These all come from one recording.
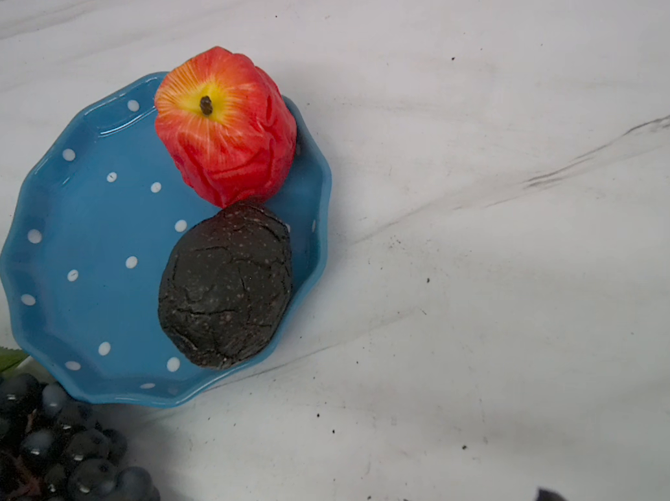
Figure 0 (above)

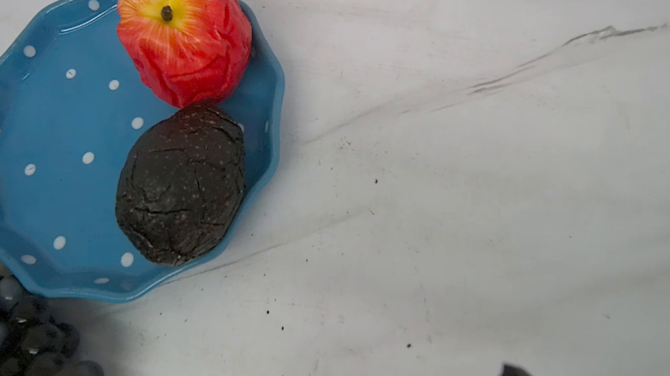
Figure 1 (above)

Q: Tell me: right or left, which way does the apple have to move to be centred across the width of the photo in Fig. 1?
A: right
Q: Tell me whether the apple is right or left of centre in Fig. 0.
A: left
